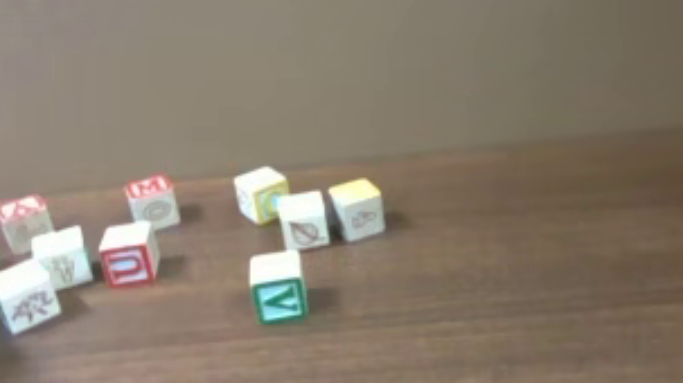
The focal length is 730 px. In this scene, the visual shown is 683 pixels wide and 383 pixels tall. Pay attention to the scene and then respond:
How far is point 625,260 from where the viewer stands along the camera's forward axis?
0.453 m

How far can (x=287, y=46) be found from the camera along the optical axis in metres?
0.599

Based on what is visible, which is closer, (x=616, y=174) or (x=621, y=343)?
(x=621, y=343)

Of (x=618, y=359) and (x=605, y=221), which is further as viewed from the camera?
(x=605, y=221)

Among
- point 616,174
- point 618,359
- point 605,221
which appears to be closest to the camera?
point 618,359

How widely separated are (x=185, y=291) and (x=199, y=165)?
0.614 feet

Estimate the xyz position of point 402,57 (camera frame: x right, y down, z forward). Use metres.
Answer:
(0.052, -0.111, 0.601)

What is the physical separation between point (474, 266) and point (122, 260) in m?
0.229

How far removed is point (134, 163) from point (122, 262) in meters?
0.172

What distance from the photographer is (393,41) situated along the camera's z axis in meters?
0.595

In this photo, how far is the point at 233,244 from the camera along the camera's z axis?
53.7 centimetres

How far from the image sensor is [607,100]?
61.4 centimetres

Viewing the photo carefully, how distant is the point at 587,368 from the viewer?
0.370 meters

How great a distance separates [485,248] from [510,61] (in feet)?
0.631

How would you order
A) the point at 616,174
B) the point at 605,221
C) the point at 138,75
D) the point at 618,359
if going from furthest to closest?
1. the point at 138,75
2. the point at 616,174
3. the point at 605,221
4. the point at 618,359

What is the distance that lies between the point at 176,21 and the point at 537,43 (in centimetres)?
29.2

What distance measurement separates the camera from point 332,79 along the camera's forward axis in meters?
0.612

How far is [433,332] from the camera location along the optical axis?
414mm

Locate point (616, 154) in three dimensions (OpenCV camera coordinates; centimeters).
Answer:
(23.1, -3.1, 59.1)

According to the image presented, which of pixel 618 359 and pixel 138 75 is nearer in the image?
pixel 618 359

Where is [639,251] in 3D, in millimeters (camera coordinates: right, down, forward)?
(195, 39, 459)

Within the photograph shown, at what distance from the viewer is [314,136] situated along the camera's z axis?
635mm

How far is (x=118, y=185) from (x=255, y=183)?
16.6 cm
